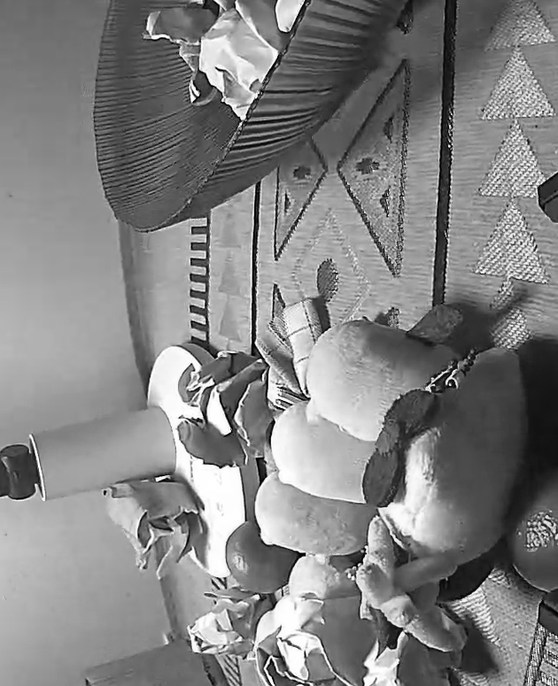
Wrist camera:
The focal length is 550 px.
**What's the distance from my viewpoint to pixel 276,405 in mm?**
258 mm

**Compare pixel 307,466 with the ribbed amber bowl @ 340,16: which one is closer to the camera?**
The ribbed amber bowl @ 340,16

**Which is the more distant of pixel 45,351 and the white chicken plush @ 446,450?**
Pixel 45,351

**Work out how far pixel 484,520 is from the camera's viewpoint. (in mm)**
125 mm

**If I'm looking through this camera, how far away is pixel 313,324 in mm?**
243 mm

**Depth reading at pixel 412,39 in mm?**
190 mm

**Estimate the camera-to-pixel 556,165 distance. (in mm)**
145 mm

